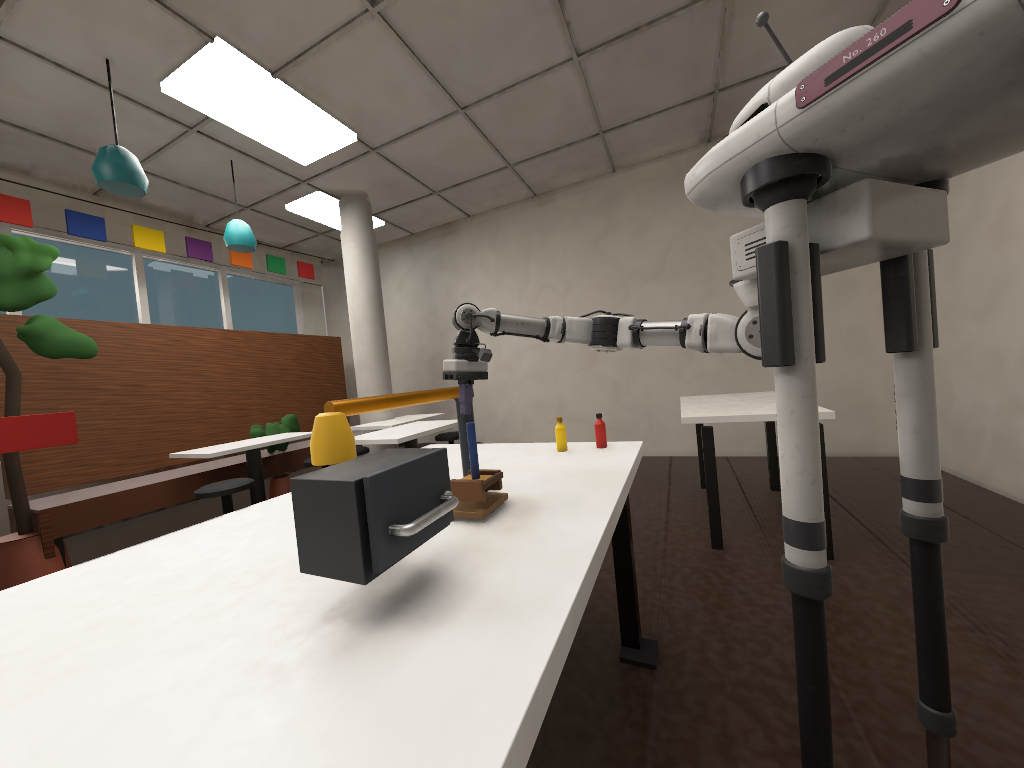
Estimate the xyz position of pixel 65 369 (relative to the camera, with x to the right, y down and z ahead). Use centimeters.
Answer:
(-376.1, -12.2, 310.6)

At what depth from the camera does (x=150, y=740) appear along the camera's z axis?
1.206 ft

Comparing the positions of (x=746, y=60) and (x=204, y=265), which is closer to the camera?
(x=746, y=60)

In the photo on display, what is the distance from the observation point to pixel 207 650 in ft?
1.622

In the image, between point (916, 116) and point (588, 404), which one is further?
point (588, 404)

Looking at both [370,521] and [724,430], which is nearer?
[370,521]

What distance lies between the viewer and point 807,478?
51.0 centimetres

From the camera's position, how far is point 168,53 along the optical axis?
240.1 cm

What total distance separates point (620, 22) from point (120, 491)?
500.8 cm

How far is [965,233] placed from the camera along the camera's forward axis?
2575mm

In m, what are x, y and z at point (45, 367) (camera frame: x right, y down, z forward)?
(-3.807, -0.135, 3.008)

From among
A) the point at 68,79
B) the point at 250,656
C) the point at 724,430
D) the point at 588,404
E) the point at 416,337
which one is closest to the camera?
the point at 250,656

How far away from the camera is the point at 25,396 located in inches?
114.37

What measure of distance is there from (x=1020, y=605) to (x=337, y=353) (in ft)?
20.954

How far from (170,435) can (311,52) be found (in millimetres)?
3658

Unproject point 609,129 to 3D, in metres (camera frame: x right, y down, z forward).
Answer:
(0.951, -2.483, 3.597)

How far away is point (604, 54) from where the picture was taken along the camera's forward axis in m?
2.736

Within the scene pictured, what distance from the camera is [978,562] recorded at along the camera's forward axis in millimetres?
1775

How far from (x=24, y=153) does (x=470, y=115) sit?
383.7 cm

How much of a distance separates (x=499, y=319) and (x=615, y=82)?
3.260 meters

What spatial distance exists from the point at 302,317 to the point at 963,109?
6744mm

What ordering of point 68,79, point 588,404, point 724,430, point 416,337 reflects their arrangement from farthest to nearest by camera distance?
point 416,337
point 588,404
point 724,430
point 68,79

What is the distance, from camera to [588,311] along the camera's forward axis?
15.076 feet
